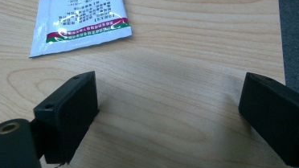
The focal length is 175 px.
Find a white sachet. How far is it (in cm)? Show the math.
Pixel: (83, 11)
Endpoints: (36, 18), (123, 3)
Apparent span = √((123 - 36)² + (18 - 3)²) = 88 px
Actual span ≈ 6.7 cm
Depth = focal length × actual span / apparent span = 175 × 6.7 / 88 = 13.3 cm
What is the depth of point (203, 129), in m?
0.095
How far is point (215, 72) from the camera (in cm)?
11.2
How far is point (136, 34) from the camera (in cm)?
12.7
